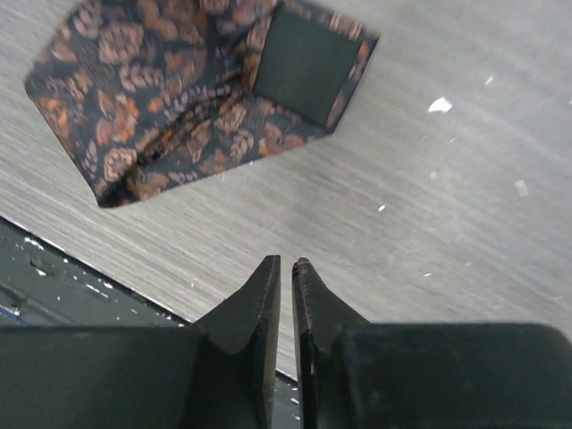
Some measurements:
Please report the distance between the lens and point [398, 199]. I need it in centimeters.
Answer:
22.0 centimeters
Determine whether point [293, 391] is located at a distance greater than 20 centimeters from the camera.
Answer:
yes
Which lies at the greater depth: point [555, 375] or point [330, 239]?
Answer:
point [330, 239]
